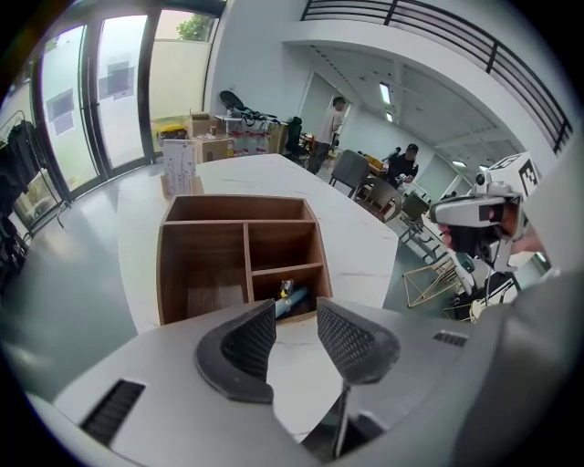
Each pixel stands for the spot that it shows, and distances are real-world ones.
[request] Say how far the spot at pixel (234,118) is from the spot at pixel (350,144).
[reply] 447.1 centimetres
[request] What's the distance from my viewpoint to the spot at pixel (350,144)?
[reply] 445.9 centimetres
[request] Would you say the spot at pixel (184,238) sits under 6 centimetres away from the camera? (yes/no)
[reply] no
